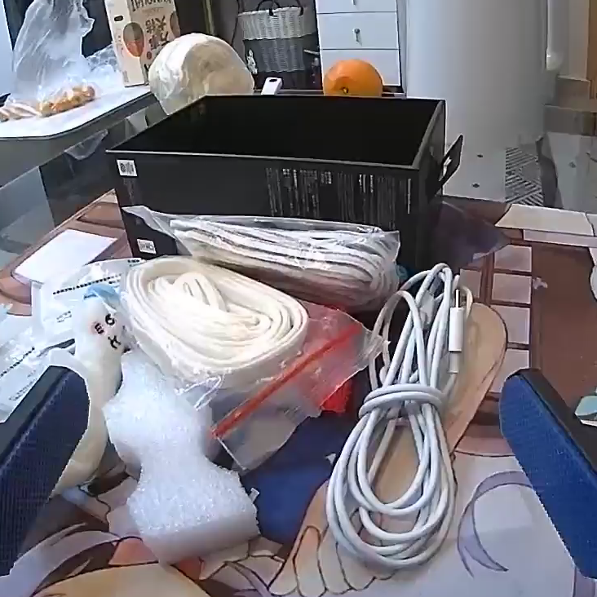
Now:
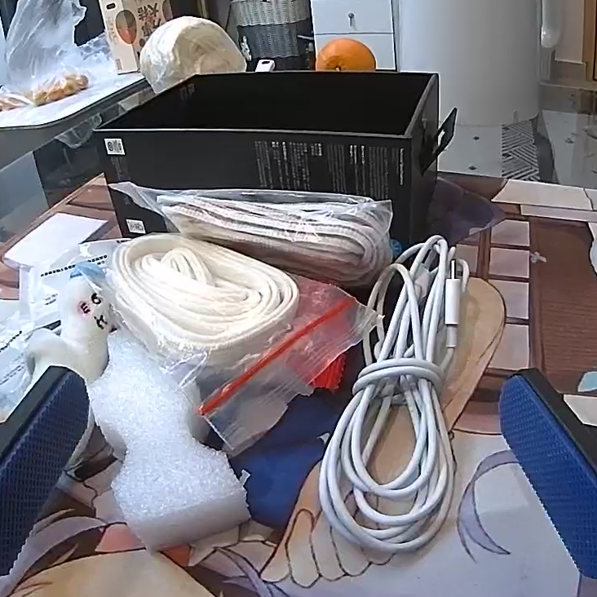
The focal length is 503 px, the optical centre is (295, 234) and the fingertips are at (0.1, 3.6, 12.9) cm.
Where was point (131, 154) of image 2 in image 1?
[144, 176]
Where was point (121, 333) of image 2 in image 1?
[134, 354]
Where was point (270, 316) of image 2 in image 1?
[281, 342]
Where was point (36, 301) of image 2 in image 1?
[48, 318]
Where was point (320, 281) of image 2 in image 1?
[328, 307]
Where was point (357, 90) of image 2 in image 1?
[366, 118]
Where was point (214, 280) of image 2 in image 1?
[225, 304]
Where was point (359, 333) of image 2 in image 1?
[365, 358]
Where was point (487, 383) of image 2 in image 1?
[487, 407]
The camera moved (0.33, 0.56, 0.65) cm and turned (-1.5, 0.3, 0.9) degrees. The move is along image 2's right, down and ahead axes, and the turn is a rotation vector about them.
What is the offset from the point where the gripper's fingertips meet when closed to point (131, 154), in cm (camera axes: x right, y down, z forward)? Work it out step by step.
Same point in image 1: (144, 176)
Lens distortion: too large to triangulate
Depth by eye ~ 26.2 cm
Right of the camera ~ -9.0 cm
Down from the camera ~ -4.4 cm
Offset = (right, down, depth) - fingertips = (-9.0, -4.4, 26.2) - (0.1, 3.6, 12.9) = (-9.1, -8.0, 13.3) cm
Between the fingers? no
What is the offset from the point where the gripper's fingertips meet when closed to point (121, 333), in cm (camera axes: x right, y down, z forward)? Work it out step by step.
Same point in image 1: (134, 354)
Lens distortion: too large to triangulate
Depth by eye ~ 19.1 cm
Right of the camera ~ -7.0 cm
Down from the camera ~ 4.0 cm
Offset = (right, down, depth) - fingertips = (-7.0, 4.0, 19.1) - (0.1, 3.6, 12.9) = (-7.1, 0.4, 6.2) cm
Between the fingers? no
